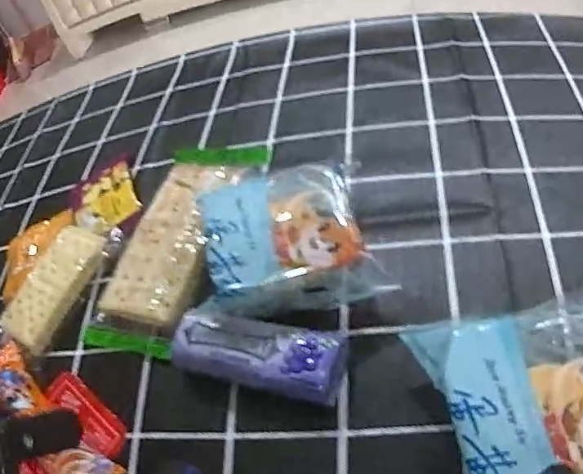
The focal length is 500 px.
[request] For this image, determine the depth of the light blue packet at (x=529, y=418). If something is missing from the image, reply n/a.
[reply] 5.5 inches
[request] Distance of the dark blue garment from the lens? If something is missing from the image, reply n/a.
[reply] n/a
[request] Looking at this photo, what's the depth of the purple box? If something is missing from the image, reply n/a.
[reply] 7.8 inches
